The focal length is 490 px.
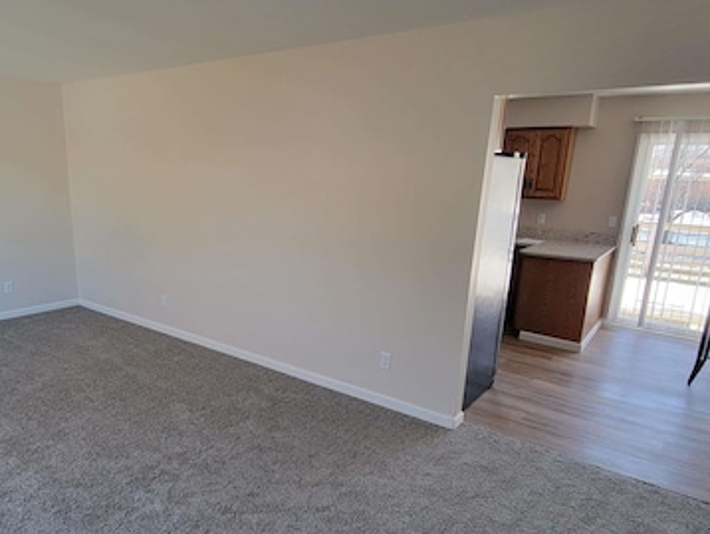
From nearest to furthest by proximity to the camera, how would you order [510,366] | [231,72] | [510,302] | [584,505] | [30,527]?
[30,527] → [584,505] → [231,72] → [510,366] → [510,302]

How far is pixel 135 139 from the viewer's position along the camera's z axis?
14.8 ft

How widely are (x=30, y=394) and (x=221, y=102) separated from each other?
2.65 metres

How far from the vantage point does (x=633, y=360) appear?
4.82 meters

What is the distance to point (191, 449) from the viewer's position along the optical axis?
272 centimetres

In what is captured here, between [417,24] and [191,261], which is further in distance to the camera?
[191,261]

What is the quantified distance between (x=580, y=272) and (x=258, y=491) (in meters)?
3.72

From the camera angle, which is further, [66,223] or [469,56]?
[66,223]

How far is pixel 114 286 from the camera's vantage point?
5042mm

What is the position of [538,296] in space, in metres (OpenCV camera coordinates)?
(1.73, 0.32, 5.16)

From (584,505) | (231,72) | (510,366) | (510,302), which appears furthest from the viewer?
(510,302)

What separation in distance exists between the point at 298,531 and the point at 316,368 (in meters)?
1.68

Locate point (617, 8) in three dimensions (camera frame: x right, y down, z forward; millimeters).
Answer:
(1165, -1169, 2555)

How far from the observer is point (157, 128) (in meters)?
4.33

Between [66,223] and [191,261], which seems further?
[66,223]

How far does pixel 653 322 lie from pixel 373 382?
12.3 feet

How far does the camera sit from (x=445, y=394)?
328 centimetres

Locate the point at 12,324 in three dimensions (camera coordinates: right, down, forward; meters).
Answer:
(-3.55, 0.60, 4.58)

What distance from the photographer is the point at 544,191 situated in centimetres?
589

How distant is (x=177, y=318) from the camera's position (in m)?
4.57

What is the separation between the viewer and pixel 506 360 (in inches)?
185

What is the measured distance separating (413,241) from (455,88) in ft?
3.00

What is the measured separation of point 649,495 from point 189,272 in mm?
3642
